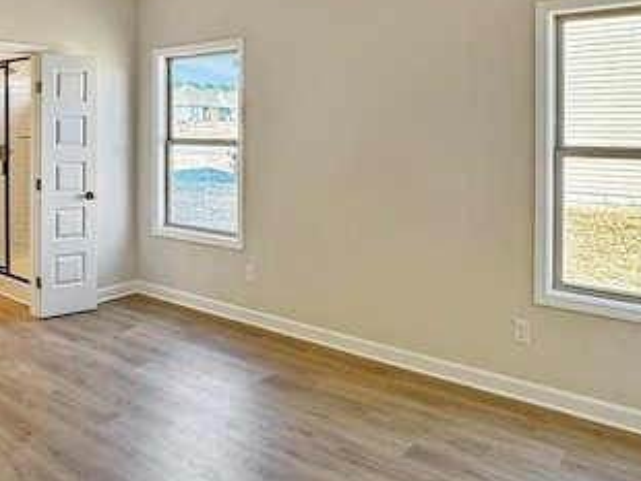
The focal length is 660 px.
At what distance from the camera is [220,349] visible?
15.3 ft

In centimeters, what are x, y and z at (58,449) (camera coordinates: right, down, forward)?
(-126, 101, 299)

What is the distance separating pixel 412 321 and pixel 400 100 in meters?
1.42

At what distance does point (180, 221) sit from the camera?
590 centimetres

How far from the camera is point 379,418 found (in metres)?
3.67

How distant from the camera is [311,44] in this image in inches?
190

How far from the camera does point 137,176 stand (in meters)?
6.04

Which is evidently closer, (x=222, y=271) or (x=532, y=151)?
(x=532, y=151)

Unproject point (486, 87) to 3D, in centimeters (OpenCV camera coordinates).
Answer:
(92, -87, 412)

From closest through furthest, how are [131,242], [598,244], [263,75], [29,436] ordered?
[29,436] → [598,244] → [263,75] → [131,242]

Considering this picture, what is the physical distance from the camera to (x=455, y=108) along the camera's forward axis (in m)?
4.23

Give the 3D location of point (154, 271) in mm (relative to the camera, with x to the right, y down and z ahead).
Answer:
(-1563, 291, 6005)

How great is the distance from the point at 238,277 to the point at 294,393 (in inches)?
65.2

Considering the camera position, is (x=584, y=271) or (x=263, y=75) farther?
(x=263, y=75)

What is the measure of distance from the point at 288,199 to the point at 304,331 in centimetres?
100

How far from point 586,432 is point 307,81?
9.32 feet

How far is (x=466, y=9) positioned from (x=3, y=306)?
4376 mm

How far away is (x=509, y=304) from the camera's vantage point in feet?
13.5

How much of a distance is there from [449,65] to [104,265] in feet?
11.1

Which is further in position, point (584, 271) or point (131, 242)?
point (131, 242)

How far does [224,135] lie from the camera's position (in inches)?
219

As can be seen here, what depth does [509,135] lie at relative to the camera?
4058 mm

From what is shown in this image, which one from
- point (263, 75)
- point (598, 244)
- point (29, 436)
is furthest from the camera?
point (263, 75)
